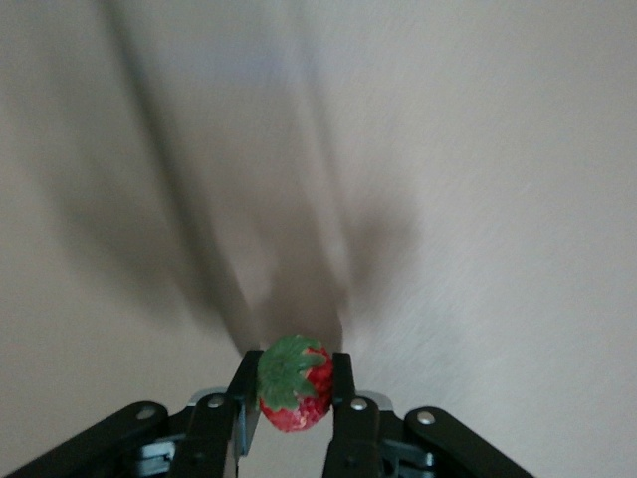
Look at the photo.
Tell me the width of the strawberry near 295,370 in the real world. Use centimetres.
2.7cm.
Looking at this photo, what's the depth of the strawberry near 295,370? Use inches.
5.5in.
